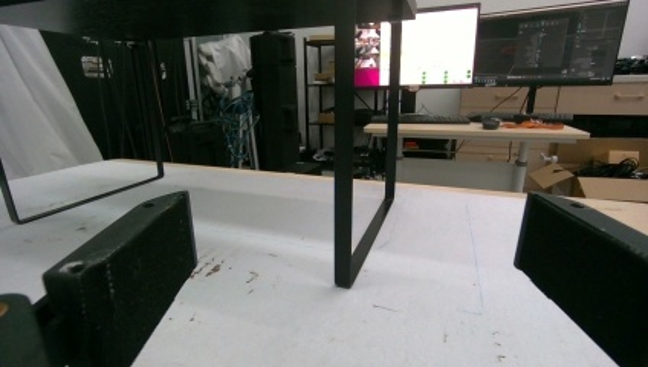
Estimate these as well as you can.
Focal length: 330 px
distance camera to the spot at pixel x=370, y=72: 1.7 m
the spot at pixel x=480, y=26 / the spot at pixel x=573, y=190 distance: 1.0 m
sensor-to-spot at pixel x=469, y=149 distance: 2.3 m
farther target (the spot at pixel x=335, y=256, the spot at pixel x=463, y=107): The spot at pixel x=463, y=107
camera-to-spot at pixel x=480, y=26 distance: 1.5 m
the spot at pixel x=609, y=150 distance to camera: 1.9 m
